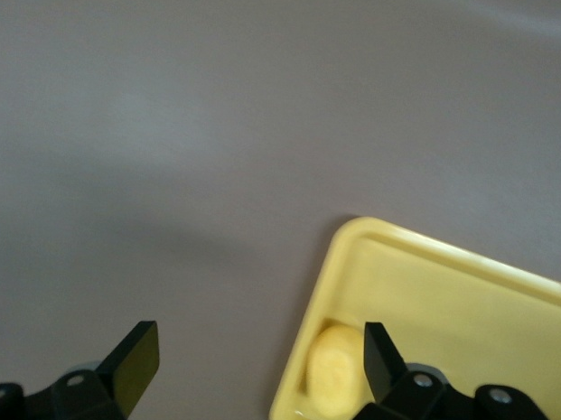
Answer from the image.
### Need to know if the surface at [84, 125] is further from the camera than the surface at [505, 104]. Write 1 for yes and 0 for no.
1

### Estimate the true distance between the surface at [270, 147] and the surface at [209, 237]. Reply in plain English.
Straight line: 0.122 m.

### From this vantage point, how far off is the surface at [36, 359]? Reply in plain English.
That's 0.429 m.

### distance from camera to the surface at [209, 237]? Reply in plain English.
That's 0.399 m.

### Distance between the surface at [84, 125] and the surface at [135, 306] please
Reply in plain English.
About 0.224 m, straight-line.

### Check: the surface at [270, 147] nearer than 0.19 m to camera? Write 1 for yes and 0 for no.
0

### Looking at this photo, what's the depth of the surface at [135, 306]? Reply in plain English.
0.412 m.

